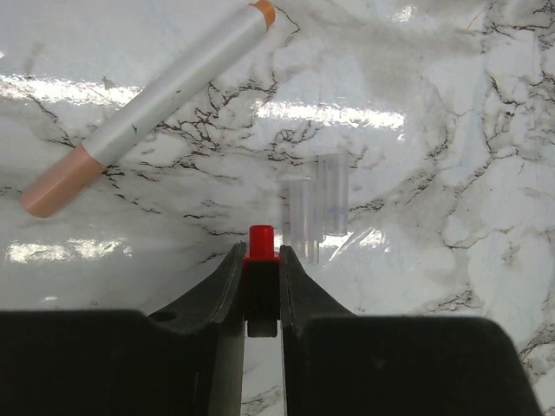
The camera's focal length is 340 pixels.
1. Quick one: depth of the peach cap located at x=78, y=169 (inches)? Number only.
4.9
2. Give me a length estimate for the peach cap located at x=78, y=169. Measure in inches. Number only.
1.2
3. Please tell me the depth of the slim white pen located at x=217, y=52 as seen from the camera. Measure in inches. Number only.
5.5
